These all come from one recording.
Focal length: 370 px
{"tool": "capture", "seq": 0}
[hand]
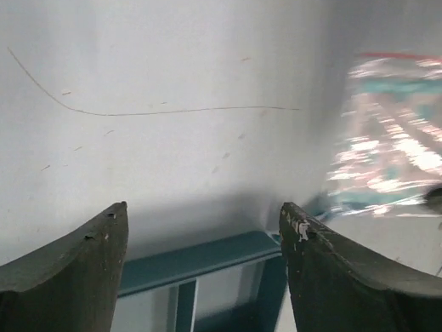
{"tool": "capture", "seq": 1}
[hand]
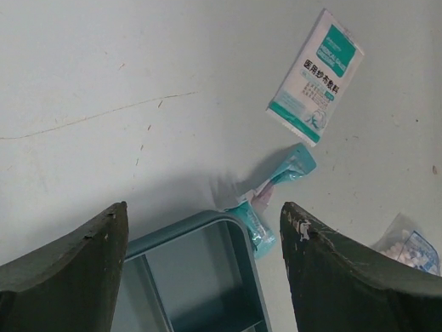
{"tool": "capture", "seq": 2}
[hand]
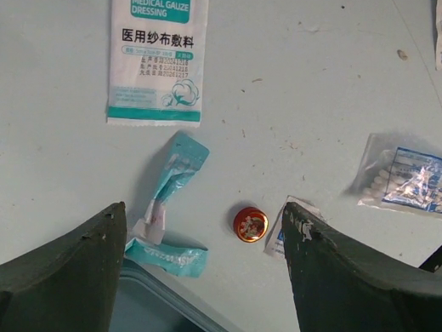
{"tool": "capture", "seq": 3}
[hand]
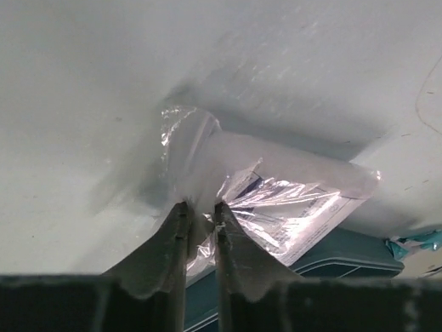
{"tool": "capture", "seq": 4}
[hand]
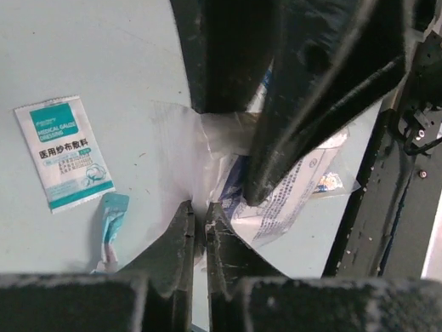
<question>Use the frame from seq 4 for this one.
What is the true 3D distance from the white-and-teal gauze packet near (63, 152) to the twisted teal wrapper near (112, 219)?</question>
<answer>7.7 centimetres</answer>
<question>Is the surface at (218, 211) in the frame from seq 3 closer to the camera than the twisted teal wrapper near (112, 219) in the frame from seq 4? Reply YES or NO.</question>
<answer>YES</answer>
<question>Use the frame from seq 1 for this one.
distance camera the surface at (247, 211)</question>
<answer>30.0 centimetres</answer>
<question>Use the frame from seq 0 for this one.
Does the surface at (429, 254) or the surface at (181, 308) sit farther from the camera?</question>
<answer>The surface at (429, 254)</answer>
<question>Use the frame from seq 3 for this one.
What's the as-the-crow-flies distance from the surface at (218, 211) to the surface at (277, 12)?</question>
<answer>6.8 centimetres</answer>
